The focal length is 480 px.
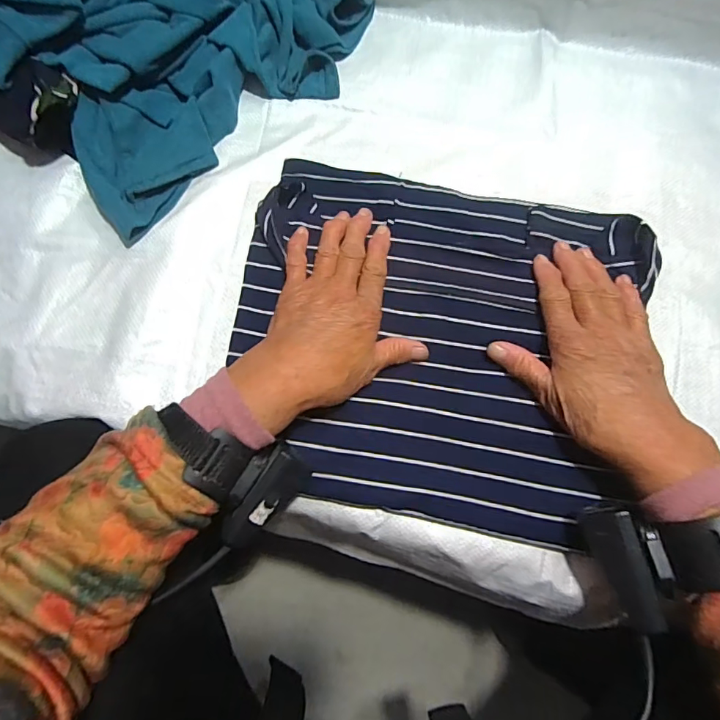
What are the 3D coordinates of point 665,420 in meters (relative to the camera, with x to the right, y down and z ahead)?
(0.195, 0.035, 0.327)

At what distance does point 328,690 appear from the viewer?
73.2cm

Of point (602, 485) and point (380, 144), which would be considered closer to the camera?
point (602, 485)

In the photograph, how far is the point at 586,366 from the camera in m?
0.345

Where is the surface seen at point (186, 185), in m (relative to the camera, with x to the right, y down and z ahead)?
(-0.159, -0.162, 0.417)

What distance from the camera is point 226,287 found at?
405mm

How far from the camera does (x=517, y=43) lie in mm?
446

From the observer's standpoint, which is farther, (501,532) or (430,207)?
(430,207)

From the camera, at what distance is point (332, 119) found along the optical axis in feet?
1.436

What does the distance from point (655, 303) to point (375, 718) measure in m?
0.652

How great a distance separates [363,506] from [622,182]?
356mm

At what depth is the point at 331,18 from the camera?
431 millimetres

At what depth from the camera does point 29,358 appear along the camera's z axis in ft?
1.268

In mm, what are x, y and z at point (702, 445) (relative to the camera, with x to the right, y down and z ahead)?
(212, 49, 320)

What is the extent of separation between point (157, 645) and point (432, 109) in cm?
49.0

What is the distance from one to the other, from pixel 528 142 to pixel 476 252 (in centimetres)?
12.2

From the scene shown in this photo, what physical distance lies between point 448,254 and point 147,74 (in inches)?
12.45

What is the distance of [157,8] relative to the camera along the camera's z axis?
0.385 metres

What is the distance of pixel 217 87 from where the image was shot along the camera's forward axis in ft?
1.301

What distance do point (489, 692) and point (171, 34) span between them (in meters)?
0.887

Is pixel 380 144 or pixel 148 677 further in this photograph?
pixel 380 144
